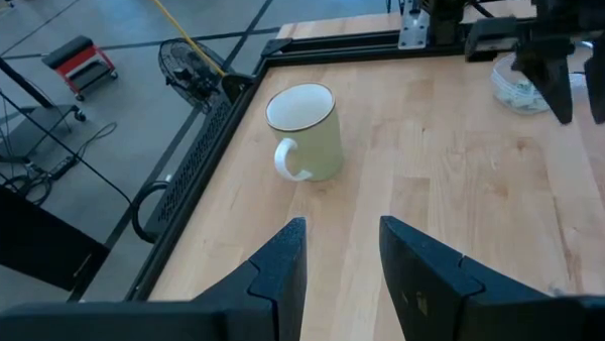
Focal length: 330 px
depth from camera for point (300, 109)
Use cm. 42.1 centimetres
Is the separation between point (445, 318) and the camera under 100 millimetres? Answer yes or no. yes
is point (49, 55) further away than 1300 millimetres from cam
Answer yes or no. yes
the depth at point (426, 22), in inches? 24.8 inches
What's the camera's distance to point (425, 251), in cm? 7.8 centimetres
